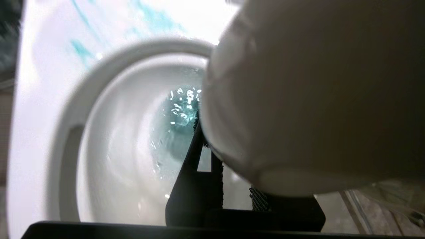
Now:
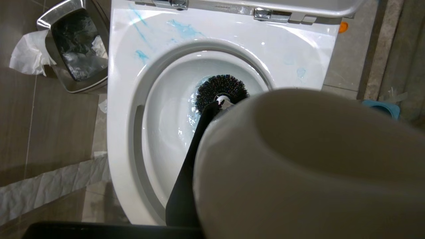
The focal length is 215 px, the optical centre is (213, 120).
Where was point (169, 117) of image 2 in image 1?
[124, 139]
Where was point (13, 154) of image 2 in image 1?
out of view
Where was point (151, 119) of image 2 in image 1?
[95, 144]
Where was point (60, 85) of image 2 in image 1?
out of view
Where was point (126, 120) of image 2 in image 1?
[46, 151]
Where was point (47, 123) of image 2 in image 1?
out of view
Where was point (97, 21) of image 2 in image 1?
out of view
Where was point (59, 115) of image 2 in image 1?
out of view
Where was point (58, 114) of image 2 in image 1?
out of view
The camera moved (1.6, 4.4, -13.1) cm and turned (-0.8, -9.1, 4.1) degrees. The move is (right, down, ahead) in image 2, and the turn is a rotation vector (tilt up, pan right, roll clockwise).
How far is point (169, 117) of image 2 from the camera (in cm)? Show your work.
Same point in image 1: (124, 139)
Lens distortion: small
Without the rotation = (124, 139) rotated by (0.8, 9.1, -4.1) degrees = (163, 140)
Disparity in y = 140 - 117 = 23 px
Pixels from centre = 140 - 120 = 20 px
Depth = (focal length × move down - pixels from centre × move ahead) / disparity = (215 × 4.4 - 20 × (-13.1)) / 23 = (946 - (-262)) / 23 = 1208 / 23 = 52.5 cm
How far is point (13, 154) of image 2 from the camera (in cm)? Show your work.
Same point in image 1: out of view, so can't triangulate
Depth by eye ≈ 57.4 cm
